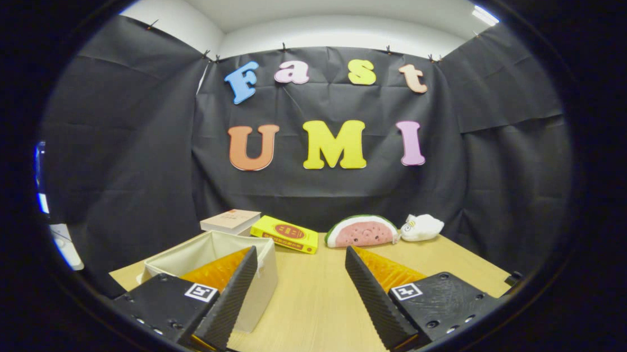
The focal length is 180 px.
In the comparison between the wooden table at <317, 301> and the pale book at <230, 221>, the closer to the camera is the wooden table.
The depth of the beige fabric storage box at <211, 251> is 398 millimetres.
Between the watermelon-slice plush at <361, 232> and point <209, 157>, the one more in the foreground is the watermelon-slice plush at <361, 232>.
